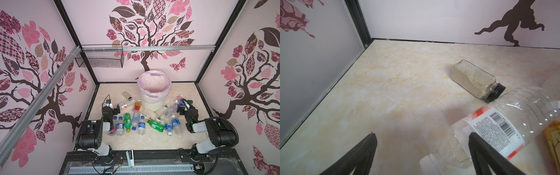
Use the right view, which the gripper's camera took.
Which way is the black lid near (495, 92) from the fingertips, left or right, and how far? (in mm) Format: JSON Positive means left.
=> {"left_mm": -145}
What's the approach-axis offset to the black lid near (495, 92) from the fingertips? (in mm) Format: JSON
=> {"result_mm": 100}
